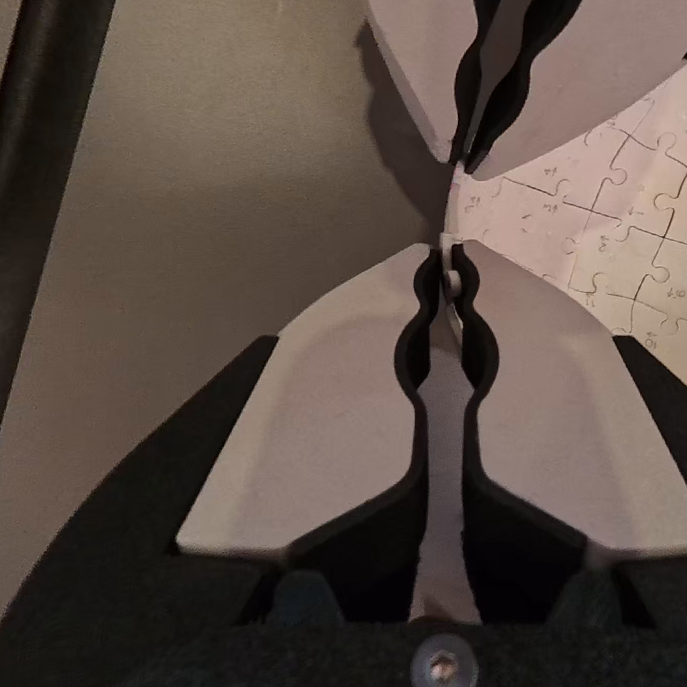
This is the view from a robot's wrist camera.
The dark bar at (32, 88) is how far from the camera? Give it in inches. 7.0 inches
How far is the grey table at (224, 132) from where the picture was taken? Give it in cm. 17.9 centimetres
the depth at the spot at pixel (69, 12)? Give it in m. 0.173 metres
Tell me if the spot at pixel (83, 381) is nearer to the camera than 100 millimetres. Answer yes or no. No
